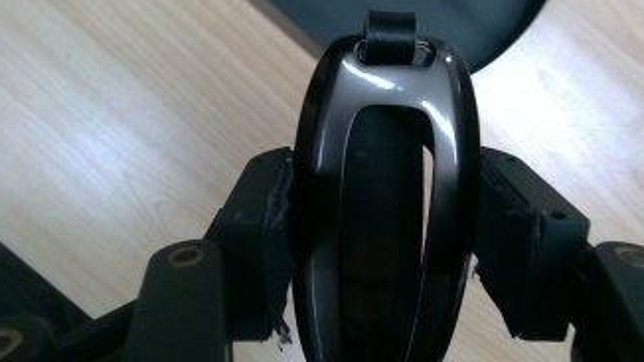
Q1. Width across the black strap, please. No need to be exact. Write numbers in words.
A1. ten millimetres

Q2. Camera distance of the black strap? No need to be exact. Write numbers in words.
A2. eighty-eight millimetres

